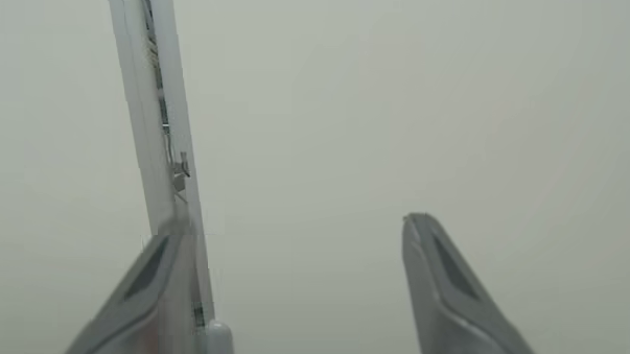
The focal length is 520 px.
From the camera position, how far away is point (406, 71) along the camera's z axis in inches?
21.64

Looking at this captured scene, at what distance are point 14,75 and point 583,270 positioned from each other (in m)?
0.72

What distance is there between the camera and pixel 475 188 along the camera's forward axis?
23.06 inches

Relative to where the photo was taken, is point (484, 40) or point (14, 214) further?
point (14, 214)

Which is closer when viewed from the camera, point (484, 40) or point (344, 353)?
point (484, 40)

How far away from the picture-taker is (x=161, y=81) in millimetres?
605

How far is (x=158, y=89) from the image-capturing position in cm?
60.9

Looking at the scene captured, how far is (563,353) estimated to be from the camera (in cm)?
64.2

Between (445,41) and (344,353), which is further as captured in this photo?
(344,353)

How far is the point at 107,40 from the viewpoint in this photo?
0.58 metres

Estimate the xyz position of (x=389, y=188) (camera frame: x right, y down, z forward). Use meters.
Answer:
(0.085, 0.013, 0.605)

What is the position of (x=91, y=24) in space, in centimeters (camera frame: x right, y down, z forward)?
(-26.3, -17.8, 57.4)

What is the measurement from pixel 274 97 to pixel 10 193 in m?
0.39

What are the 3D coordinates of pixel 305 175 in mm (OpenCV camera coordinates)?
(-13, -1, 617)

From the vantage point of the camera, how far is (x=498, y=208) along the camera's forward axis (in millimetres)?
590

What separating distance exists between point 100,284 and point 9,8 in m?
0.38

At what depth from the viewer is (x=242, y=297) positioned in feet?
2.29

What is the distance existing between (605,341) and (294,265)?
14.92 inches

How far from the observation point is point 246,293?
69.6cm

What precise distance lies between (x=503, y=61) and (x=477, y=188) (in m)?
0.14

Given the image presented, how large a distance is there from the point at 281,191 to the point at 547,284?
329mm
